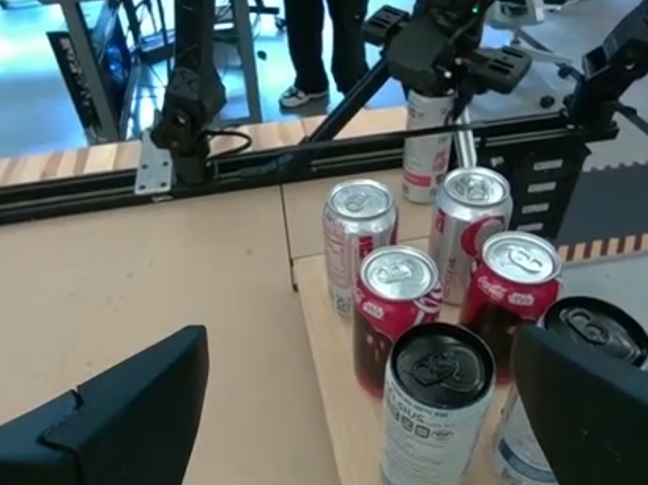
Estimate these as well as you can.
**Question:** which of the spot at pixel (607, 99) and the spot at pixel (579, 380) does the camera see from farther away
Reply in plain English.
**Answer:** The spot at pixel (607, 99) is deeper.

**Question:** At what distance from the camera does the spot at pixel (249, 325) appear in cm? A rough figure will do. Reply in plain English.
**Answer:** It's about 57 cm away.

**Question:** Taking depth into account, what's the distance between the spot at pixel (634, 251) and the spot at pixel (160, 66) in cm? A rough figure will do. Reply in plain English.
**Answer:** ~242 cm

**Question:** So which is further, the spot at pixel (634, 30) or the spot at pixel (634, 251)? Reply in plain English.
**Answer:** The spot at pixel (634, 251) is more distant.

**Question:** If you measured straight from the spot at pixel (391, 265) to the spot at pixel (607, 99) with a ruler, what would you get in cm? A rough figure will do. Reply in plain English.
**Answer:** 57 cm

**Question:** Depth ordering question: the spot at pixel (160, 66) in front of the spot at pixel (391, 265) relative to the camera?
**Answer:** no

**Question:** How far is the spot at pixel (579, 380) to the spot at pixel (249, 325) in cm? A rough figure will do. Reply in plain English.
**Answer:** I'd say 50 cm.

